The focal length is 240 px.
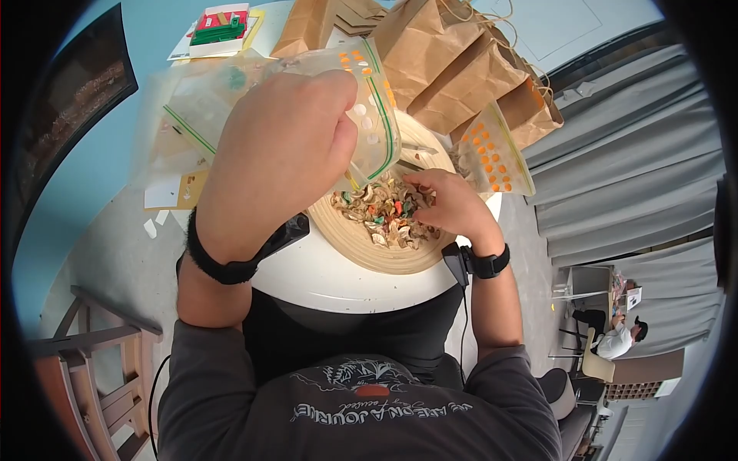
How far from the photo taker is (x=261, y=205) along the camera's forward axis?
4.62 inches

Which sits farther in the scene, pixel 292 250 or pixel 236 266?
pixel 292 250

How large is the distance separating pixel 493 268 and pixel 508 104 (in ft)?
1.054

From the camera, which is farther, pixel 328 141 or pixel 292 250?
pixel 292 250

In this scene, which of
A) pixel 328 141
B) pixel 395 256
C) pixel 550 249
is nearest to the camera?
pixel 328 141

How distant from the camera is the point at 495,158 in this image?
0.369 m

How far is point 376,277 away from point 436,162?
9.57 inches

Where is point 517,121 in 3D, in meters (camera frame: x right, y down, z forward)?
(0.278, -0.213, 0.350)

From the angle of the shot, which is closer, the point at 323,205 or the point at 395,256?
the point at 323,205

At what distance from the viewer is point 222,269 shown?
140 millimetres

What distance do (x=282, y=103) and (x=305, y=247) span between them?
244mm

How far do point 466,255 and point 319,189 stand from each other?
25.8 centimetres

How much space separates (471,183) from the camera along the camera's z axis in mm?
424

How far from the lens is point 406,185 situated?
396mm

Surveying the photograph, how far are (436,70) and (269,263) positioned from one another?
0.418 metres

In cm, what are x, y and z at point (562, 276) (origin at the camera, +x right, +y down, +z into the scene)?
(214.7, 47.8, 197.2)

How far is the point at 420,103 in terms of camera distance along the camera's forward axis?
16.85 inches

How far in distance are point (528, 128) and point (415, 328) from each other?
49.8 cm

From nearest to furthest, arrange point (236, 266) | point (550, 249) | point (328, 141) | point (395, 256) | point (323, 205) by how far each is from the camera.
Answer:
point (328, 141) < point (236, 266) < point (323, 205) < point (395, 256) < point (550, 249)

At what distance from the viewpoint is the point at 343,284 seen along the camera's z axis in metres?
0.339

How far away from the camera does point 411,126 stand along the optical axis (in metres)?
0.412

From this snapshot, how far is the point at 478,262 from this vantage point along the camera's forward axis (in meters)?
0.304

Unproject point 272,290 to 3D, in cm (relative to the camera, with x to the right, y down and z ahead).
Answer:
(-13.2, 7.6, 29.2)
